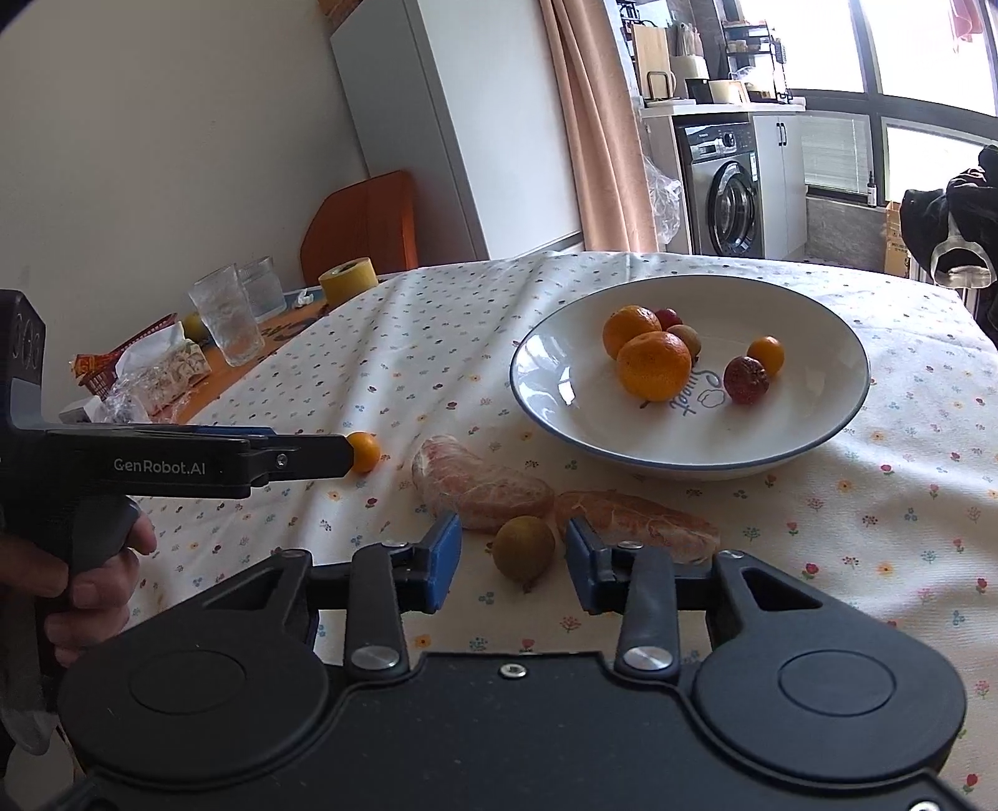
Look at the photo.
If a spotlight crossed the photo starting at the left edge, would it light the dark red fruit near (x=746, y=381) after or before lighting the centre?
after
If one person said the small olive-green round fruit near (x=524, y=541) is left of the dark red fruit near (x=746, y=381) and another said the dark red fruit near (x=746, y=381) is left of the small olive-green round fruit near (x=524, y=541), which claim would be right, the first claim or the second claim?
the first claim
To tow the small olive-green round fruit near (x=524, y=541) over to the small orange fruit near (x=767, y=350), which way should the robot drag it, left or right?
right
